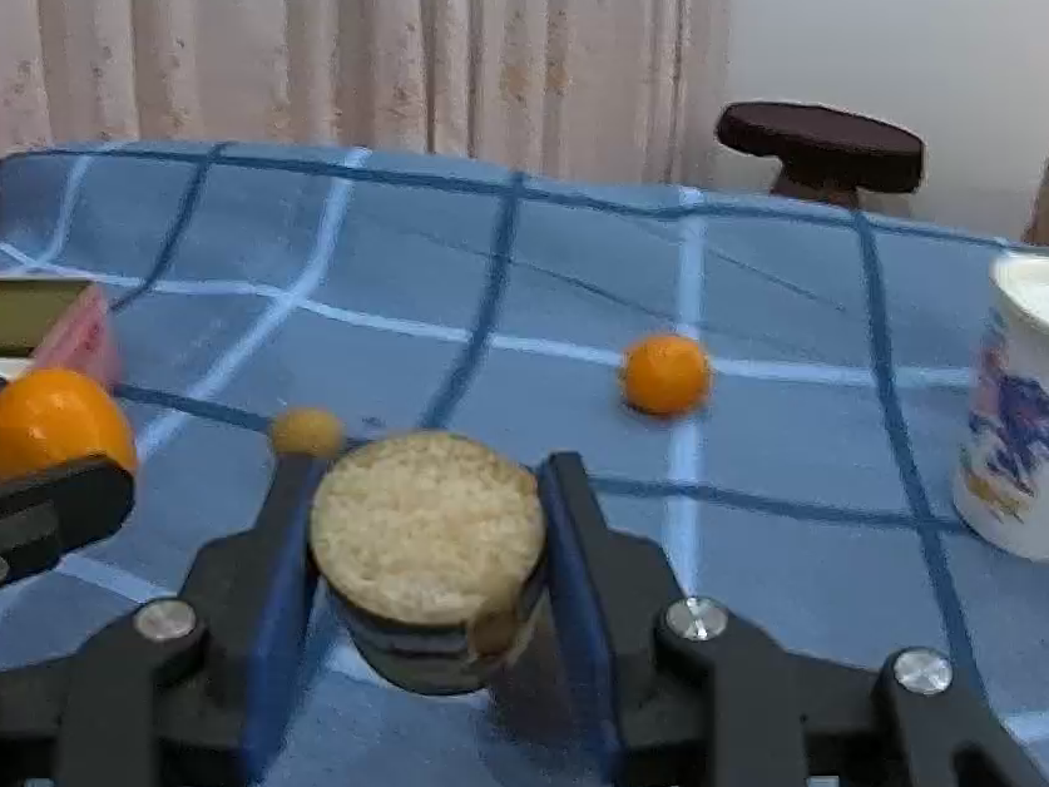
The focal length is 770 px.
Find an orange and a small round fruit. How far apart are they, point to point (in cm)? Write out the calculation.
Orange: at (54, 417), depth ≈ 15.1 cm
Small round fruit: at (297, 429), depth ≈ 28.4 cm
Offset across the image ≈ 4.1 cm
Depth offset = 28.4 − 15.1 = 13.3 cm
Distance = √(offset across the image² + depth offset²) = √(4.1² + 13.3²) = 13.9 cm
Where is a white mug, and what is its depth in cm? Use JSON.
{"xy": [1035, 395], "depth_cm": 20.6}
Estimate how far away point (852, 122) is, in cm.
198.1
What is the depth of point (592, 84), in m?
2.053
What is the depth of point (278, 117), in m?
1.394
